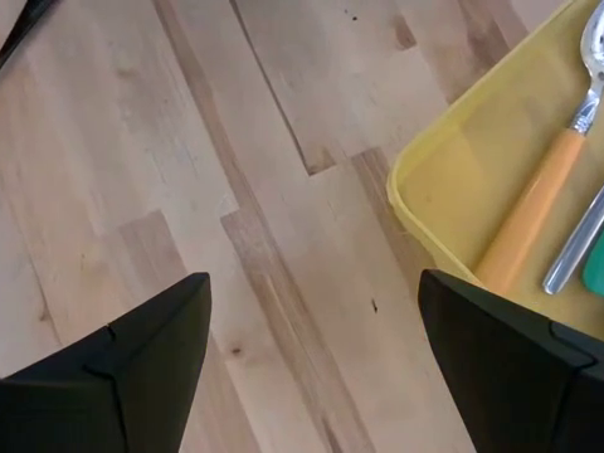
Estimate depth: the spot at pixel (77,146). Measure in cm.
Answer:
24.6 cm.
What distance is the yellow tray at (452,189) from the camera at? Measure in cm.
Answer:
23.0 cm.
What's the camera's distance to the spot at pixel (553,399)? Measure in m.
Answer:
0.069 m.
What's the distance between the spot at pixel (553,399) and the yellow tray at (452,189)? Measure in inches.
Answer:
6.8 in.
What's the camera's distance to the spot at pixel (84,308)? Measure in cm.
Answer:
24.0 cm.
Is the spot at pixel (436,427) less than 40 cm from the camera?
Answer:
Yes.
